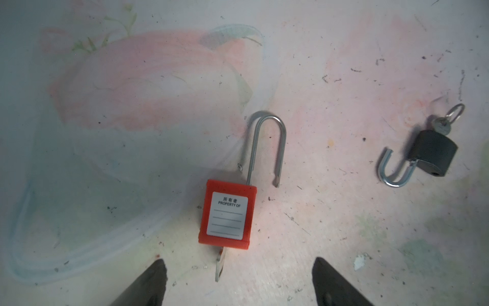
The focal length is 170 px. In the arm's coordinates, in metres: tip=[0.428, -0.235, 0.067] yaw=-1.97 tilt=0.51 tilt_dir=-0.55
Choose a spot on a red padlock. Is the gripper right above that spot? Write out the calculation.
Red padlock: at (227, 214)
Going straight down, the gripper lands at: (232, 241)
Offset right in the image ≈ -0.004 m
Offset up in the image ≈ 0.019 m
Image right, in the arm's axes = (cos(yaw), sin(yaw)) = (cos(-1.97), sin(-1.97)) = (-0.389, -0.921)
Image up, in the arm's axes = (-sin(yaw), cos(yaw)) = (0.921, -0.389)
Move = offset right × image right + offset up × image up = -0.004 × (-0.389, -0.921) + 0.019 × (0.921, -0.389) = (0.019, -0.004) m
Goal = tip + move = (0.428, -0.235) + (0.019, -0.004) = (0.447, -0.239) m
Length of the move = √(0.019² + (-0.004)²) = 0.019 m
Lined up (within 0.02 m)? 0.019 < 0.02, so yes
